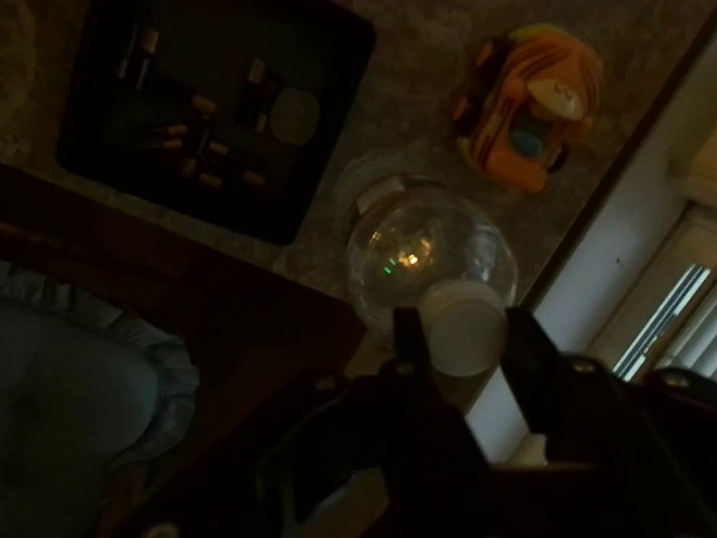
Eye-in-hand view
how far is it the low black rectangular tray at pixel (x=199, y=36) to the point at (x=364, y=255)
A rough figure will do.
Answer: Best guess: 0.27 m.
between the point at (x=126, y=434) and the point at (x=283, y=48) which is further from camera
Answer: The more distant is the point at (x=126, y=434).
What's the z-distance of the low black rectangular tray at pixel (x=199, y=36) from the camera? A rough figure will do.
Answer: The low black rectangular tray at pixel (x=199, y=36) sits about 0.39 m away.
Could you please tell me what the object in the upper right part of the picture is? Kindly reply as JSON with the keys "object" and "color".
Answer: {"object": "toy car", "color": "orange"}
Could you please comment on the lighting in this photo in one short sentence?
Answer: The photo is very dim, with most of the brightness coming from the window at the right.
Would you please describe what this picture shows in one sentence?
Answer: A dark gripper holds a clear, rounded container with a white cap over a mottled countertop, with a black tray of small cylindrical items and an orange toy car nearby, a ruffled cushion at the lower left and a window at the right.
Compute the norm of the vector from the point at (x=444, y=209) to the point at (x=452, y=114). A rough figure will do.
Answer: Estimated: 0.26 m.
